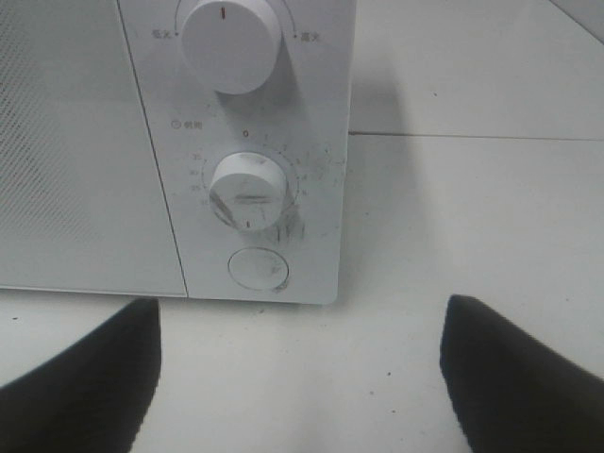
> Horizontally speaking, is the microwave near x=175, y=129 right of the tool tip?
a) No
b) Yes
a)
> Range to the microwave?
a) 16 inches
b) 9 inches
b)
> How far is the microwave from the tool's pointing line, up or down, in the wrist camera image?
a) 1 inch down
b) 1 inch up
b)
